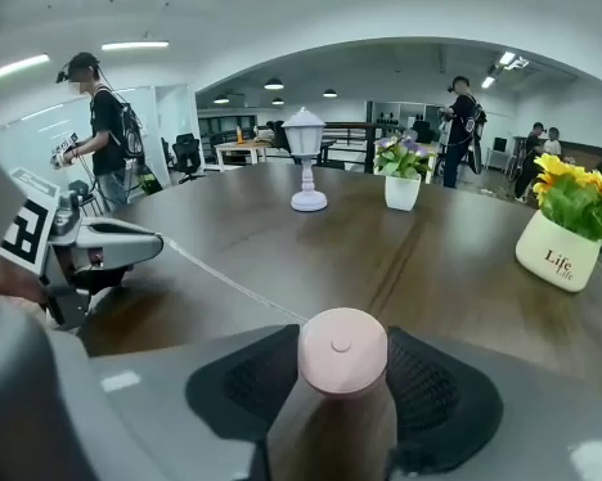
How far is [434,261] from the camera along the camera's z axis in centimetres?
21.3

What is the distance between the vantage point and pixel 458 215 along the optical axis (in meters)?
0.318

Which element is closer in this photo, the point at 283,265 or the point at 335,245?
the point at 283,265

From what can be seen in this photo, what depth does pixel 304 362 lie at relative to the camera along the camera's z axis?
0.300ft

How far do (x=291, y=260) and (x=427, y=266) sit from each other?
17.5 cm

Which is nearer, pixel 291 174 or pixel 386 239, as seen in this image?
pixel 386 239

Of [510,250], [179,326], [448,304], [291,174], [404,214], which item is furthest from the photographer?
[291,174]

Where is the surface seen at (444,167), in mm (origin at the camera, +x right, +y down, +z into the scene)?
(1705, -892, 1838)

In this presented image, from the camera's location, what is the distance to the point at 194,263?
10.47 inches

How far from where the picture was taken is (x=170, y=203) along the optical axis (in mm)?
524

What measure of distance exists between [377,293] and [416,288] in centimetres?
4.5

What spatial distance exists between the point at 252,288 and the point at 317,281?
0.234 ft

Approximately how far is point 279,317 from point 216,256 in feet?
0.483

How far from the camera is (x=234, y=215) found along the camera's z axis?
1.308 feet

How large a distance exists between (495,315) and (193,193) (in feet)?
2.429

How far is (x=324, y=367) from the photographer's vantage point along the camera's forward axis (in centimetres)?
8.7

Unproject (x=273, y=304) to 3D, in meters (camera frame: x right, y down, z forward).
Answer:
(-0.029, 0.063, 0.193)

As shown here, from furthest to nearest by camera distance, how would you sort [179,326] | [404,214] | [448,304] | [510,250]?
1. [404,214]
2. [510,250]
3. [179,326]
4. [448,304]

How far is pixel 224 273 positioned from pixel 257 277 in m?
0.047

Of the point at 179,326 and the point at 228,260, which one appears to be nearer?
the point at 179,326

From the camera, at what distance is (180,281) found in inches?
9.24

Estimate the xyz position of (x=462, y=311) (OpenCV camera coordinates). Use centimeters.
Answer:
(15.5, 7.4, 14.3)

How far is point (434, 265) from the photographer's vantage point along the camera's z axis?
0.679 ft
